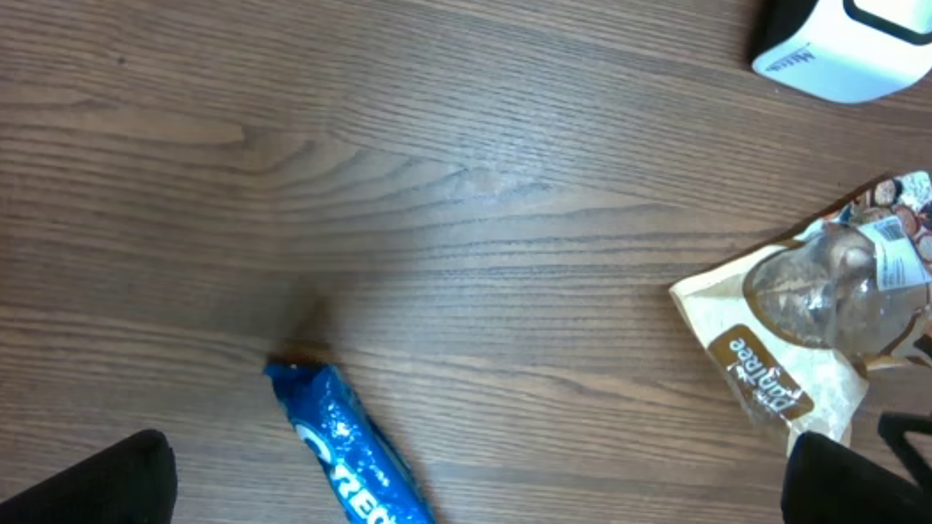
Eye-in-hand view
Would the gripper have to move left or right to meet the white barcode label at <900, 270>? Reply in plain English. To center on the white barcode label at <900, 270>, the arm must translate right.
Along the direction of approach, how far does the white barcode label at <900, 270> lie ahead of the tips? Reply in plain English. The approach depth from the fingertips to the white barcode label at <900, 270> is about 30.1 centimetres.
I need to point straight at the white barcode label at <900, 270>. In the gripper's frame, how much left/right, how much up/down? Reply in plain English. Aligning the claw with the white barcode label at <900, 270> in the gripper's frame takes 31.2 centimetres right and 11.7 centimetres down.
